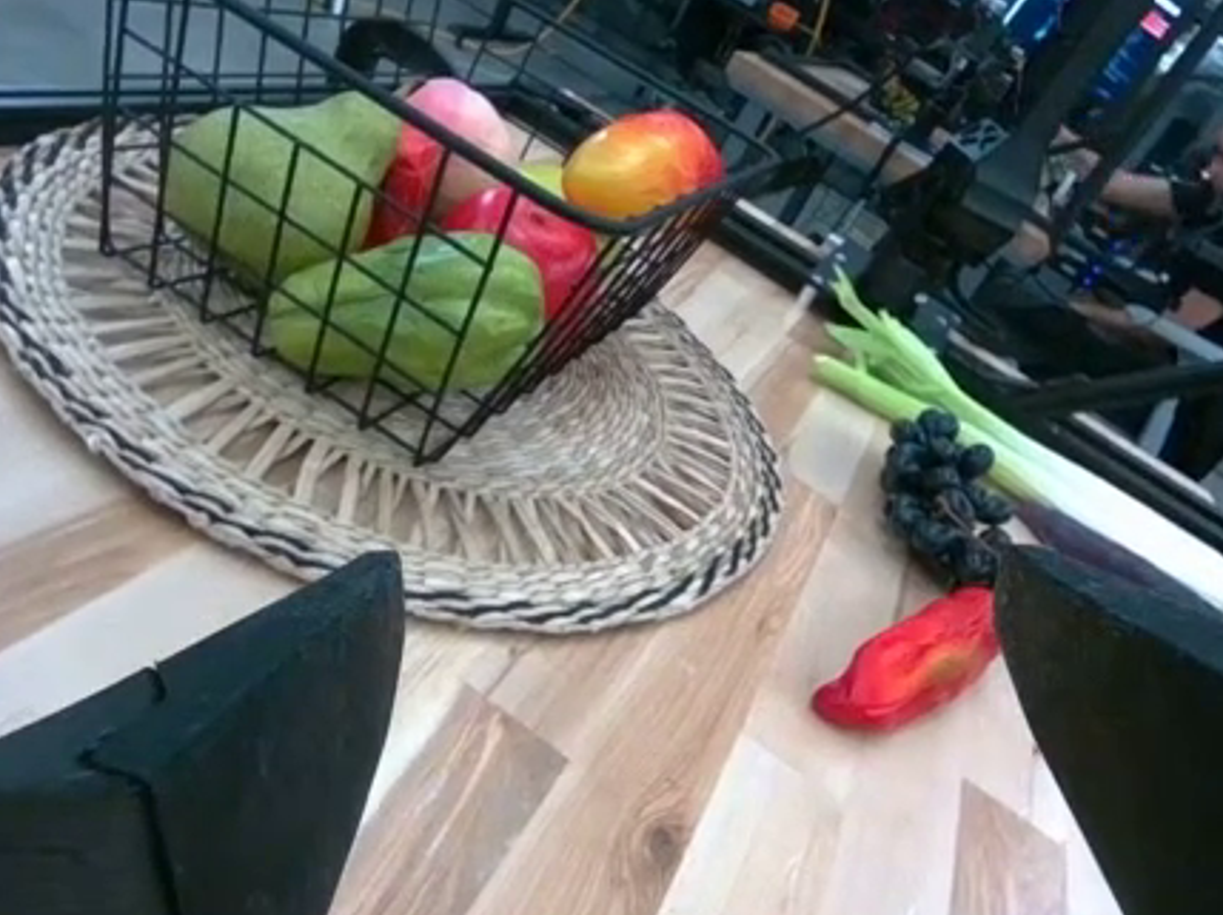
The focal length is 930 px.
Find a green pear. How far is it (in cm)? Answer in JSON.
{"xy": [295, 141], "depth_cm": 33.7}
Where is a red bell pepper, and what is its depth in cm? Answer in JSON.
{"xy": [922, 662], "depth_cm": 35.5}
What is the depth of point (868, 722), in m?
0.34
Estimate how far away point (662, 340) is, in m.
0.54
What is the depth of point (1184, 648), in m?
0.07
